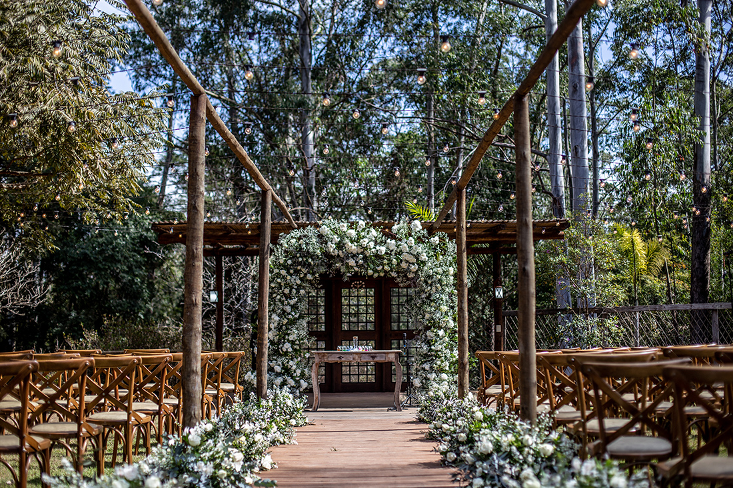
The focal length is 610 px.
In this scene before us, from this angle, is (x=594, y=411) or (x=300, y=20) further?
(x=300, y=20)

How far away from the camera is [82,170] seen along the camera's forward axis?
411 inches

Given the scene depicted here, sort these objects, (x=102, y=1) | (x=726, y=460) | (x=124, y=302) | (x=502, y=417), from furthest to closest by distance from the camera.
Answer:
(x=124, y=302), (x=102, y=1), (x=502, y=417), (x=726, y=460)

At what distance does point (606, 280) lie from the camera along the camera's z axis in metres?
11.3

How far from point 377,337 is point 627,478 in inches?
330

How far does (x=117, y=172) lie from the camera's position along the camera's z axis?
1112cm

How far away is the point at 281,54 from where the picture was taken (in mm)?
18047

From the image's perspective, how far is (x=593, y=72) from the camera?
19.6m

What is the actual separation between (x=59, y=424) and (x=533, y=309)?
3.34 meters

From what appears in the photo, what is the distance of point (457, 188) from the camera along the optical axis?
270 inches

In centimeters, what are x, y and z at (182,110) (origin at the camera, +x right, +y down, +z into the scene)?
(-545, -396, 1800)

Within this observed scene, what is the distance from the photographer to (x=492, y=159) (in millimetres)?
18094

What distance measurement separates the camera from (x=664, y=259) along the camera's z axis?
16328 millimetres

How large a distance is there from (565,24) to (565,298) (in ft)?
32.9

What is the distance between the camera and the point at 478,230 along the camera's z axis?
10.3 metres

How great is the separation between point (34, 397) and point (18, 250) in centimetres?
1153

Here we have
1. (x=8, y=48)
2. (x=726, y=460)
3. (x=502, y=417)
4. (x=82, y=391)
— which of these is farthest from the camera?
(x=8, y=48)

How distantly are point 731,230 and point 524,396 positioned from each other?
14.3m

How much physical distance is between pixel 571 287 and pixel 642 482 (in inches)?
355

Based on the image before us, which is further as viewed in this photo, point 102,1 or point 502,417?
point 102,1

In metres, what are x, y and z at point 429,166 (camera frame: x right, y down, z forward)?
(1.82, -2.24, 17.56)

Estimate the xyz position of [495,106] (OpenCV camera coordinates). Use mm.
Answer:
(3594, -3826, 16891)

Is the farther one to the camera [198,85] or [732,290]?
[732,290]
